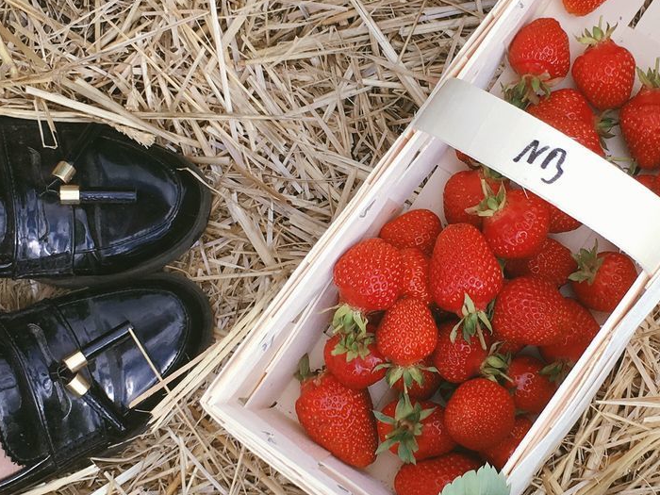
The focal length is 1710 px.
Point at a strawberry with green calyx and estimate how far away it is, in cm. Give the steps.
Location: (336, 417)
Edges: (306, 359), (354, 464)
Size in pixels = sqrt((354 - 306)^2 + (464 - 359)^2) = 115 px
Real size: about 5.9 cm
Depth = focal length * real size / size in pixels = 1710 * 5.9 / 115 = 87.7 cm
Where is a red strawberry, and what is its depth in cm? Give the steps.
Location: (464, 275)
Edges: (456, 224), (473, 335)
Size in pixels = sqrt((473 - 456)^2 + (335 - 224)^2) = 112 px
Real size: about 5.5 cm
Depth = focal length * real size / size in pixels = 1710 * 5.5 / 112 = 84.0 cm
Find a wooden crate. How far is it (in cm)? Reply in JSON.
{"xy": [656, 15], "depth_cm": 92.7}
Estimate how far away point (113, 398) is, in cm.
96.3
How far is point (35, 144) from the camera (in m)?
0.966
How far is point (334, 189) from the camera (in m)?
0.962
